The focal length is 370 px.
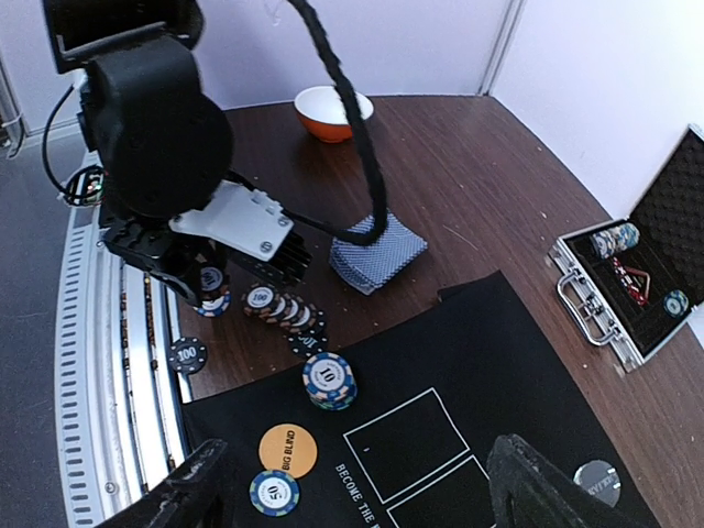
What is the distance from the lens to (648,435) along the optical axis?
0.327 metres

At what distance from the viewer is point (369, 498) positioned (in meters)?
0.269

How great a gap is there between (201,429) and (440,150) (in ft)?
1.729

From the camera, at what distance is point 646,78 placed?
0.442 m

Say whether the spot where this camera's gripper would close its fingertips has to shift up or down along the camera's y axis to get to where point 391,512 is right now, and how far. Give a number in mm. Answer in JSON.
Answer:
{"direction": "down", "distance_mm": 155}

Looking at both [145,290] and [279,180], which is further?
[279,180]

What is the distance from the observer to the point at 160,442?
10.55 inches

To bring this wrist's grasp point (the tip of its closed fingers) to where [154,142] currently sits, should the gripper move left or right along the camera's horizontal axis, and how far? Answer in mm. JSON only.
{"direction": "left", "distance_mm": 82}

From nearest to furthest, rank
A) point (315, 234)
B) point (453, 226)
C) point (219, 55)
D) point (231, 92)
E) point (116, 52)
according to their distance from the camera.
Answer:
point (116, 52) → point (315, 234) → point (453, 226) → point (219, 55) → point (231, 92)

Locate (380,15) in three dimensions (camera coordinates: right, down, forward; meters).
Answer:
(0.043, -0.463, 0.602)

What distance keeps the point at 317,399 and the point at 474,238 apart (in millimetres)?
300

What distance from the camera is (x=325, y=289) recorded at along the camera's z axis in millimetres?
393

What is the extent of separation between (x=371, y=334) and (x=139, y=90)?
0.306 metres

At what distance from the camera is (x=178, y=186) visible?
0.484ft

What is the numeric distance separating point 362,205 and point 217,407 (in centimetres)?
30.2

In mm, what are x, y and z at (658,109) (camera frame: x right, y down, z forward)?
(494, -249, 439)

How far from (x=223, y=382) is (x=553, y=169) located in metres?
0.649

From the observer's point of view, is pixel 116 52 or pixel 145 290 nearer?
pixel 116 52

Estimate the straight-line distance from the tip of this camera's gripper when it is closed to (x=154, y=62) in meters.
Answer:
0.155

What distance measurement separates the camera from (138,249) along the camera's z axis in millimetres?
220

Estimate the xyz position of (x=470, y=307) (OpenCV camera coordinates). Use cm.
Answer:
(12.1, 5.0, 38.9)

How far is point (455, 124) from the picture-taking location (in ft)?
2.145

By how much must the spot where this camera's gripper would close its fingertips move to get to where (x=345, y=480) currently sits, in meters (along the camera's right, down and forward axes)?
(-0.011, 0.128, 0.184)

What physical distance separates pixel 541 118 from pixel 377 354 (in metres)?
0.639

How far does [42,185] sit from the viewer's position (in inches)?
16.34

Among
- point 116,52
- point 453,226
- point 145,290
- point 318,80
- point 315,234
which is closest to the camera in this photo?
point 116,52

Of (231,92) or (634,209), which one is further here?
(231,92)
